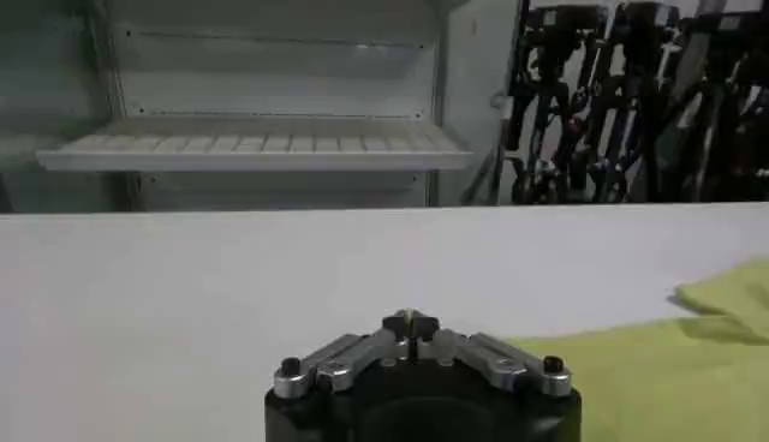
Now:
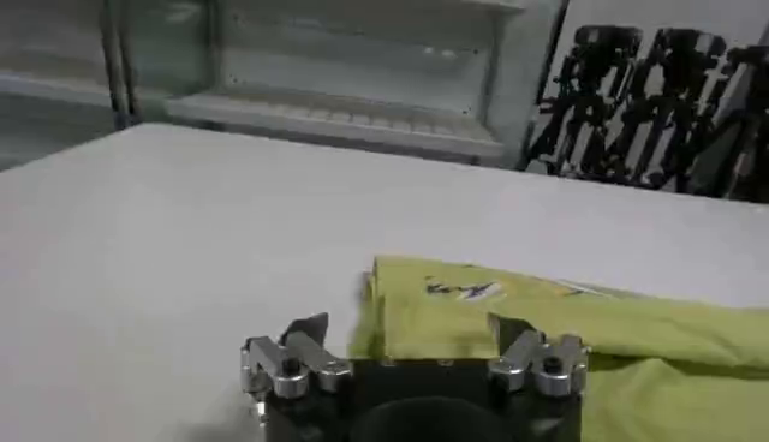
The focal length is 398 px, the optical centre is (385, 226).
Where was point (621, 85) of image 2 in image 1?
[592, 71]
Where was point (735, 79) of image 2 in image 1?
[690, 50]
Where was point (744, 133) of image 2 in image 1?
[708, 106]
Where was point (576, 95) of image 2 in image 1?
[537, 85]
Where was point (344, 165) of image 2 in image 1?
[289, 246]
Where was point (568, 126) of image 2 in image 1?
[535, 121]
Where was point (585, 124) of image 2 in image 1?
[551, 116]
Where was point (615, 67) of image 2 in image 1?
[579, 51]
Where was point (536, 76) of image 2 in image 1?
[502, 72]
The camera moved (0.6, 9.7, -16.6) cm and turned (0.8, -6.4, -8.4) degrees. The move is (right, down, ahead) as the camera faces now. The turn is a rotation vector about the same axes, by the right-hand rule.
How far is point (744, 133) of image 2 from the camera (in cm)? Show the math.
Same point in image 1: (708, 106)
Lens distortion: small
Without the rotation = (708, 106) rotated by (-0.8, 6.4, 8.4) degrees = (804, 156)
Disparity in x = 804 - 744 = 60 px
Pixels from centre = 804 - 385 = 419 px
Depth = (focal length × move right - pixels from centre × move ahead) / disparity = (398 × 0.6 - 419 × (-16.6)) / 60 = (238.8 - (-6955.4)) / 60 = 7194.2 / 60 = 119.9 cm
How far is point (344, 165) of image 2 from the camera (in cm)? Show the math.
Same point in image 1: (289, 246)
Lens distortion: small
Without the rotation = (289, 246) rotated by (-0.8, 6.4, 8.4) degrees = (333, 240)
Disparity in y = 240 - 165 = 75 px
Pixels from centre = 240 - 226 = 14 px
Depth = (focal length × move down - pixels from centre × move ahead) / disparity = (398 × 9.7 - 14 × (-16.6)) / 75 = (3860.6 - (-232.4)) / 75 = 4093 / 75 = 54.6 cm
